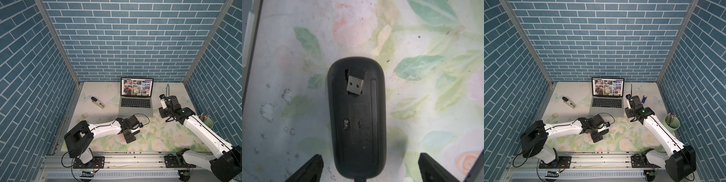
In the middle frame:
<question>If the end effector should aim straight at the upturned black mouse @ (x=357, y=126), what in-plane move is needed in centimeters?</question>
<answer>1.2 cm left and 2.4 cm up, then it's aligned.</answer>
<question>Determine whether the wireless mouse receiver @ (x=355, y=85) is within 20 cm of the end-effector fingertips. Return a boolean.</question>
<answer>True</answer>
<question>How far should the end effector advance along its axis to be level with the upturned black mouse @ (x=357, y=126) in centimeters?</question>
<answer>The upturned black mouse @ (x=357, y=126) is 1.0 cm ahead.</answer>
